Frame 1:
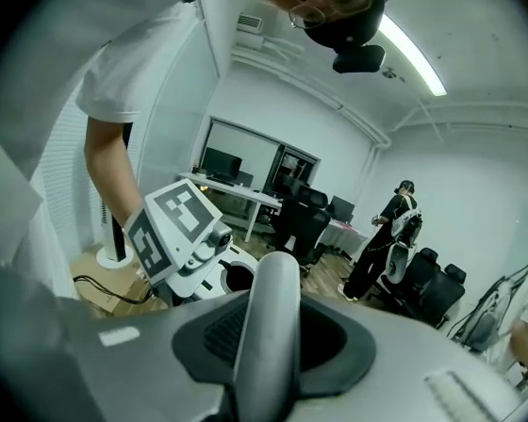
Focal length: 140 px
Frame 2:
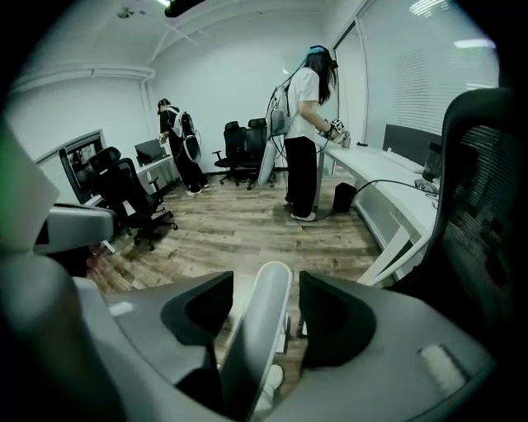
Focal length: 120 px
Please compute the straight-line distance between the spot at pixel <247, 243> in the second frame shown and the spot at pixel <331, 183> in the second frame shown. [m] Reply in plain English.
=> Looks like 1.83 m.
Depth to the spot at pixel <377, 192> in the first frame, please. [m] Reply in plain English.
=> It's about 2.59 m away.
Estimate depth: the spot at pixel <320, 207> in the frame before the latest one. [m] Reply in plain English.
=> Around 1.27 m.
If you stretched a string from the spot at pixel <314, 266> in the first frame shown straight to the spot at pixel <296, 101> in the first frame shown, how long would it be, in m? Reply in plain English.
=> My estimate is 2.99 m.
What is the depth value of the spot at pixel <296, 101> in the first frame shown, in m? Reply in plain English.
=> I'd estimate 2.27 m.
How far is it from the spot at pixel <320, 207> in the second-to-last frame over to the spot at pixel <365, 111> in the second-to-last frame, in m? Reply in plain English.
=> About 2.75 m apart.
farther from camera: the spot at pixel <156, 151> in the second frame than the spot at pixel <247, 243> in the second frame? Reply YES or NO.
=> YES
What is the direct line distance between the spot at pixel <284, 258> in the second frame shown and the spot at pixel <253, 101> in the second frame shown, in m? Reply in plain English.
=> Close to 2.62 m.
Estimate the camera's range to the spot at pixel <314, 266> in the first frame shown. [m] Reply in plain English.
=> Roughly 2.22 m from the viewpoint.
